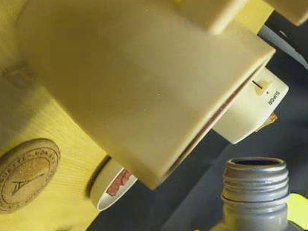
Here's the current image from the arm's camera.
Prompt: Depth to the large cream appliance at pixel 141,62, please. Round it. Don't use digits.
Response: three inches

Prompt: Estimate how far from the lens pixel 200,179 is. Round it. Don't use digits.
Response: twenty-eight inches

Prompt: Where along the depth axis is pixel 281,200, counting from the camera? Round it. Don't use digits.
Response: three inches

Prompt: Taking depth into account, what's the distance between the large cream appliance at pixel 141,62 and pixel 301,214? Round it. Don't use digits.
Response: thirty-six inches

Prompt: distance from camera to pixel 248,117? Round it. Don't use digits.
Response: seventeen inches

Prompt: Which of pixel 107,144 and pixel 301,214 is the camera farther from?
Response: pixel 301,214

